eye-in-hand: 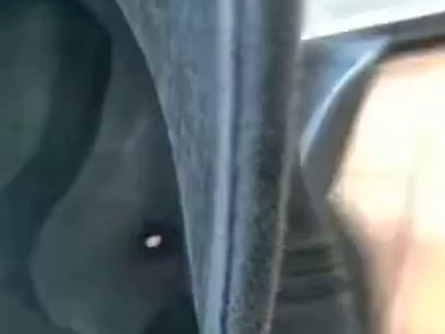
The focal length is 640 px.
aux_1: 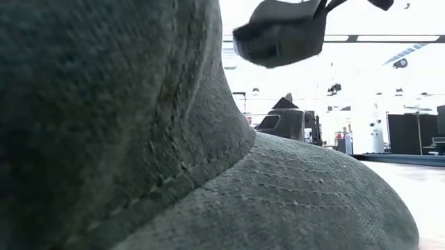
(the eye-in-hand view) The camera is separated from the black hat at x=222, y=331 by 7.6 cm.
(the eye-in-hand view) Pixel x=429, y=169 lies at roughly 43.6 cm from the camera.
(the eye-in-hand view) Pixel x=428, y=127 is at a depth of 45.1 cm.
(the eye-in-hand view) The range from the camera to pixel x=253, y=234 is 7.3 cm.
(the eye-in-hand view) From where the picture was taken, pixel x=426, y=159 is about 44.1 cm away.
